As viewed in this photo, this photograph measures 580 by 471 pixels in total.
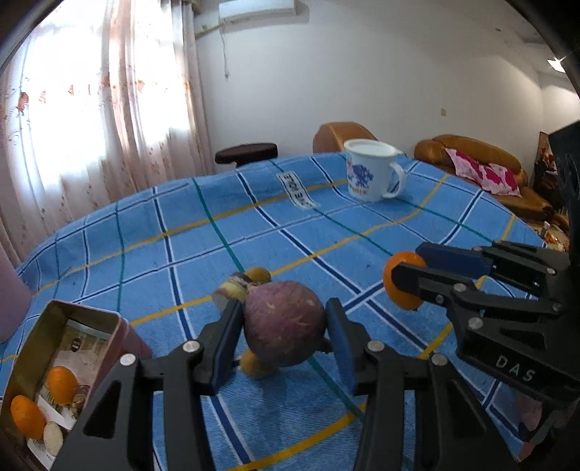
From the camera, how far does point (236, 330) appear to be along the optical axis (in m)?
0.10

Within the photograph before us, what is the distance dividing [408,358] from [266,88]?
2.55 metres

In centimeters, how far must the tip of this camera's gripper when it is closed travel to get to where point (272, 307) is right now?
2.9

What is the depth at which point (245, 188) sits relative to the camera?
14.14 inches

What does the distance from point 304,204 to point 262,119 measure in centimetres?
220.4

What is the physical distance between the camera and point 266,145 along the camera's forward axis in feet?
6.59

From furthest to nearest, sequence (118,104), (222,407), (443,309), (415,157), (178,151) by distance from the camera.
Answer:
(415,157), (178,151), (118,104), (443,309), (222,407)

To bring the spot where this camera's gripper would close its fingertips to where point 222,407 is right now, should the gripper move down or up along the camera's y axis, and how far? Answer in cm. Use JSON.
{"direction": "down", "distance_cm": 7.6}

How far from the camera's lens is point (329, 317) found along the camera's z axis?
10.4cm

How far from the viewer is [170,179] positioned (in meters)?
1.59

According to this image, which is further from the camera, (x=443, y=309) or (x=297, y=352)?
(x=443, y=309)

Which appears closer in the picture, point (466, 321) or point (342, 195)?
point (466, 321)

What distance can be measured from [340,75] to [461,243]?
241.1 centimetres

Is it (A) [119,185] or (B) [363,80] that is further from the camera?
(B) [363,80]

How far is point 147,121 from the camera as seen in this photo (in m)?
1.21

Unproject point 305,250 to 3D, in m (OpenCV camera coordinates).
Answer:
(0.026, 0.003, 0.261)

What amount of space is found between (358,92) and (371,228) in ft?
7.84

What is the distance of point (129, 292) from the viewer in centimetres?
21.6

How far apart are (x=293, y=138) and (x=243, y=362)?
96.53 inches

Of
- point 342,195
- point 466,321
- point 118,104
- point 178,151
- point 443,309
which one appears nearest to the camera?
point 466,321

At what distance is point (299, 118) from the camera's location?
2.10 meters

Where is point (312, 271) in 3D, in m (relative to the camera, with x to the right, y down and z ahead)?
(0.030, 0.024, 0.231)

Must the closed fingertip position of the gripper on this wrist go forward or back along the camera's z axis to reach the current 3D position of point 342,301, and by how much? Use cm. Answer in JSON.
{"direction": "forward", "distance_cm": 6.2}

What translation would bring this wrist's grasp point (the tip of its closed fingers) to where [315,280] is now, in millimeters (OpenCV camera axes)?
(32, -2, 87)

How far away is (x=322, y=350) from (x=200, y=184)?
0.32 meters

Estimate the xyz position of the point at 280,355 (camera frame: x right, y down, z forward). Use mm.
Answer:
(-2, 52, 98)

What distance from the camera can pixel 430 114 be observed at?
73.66 inches
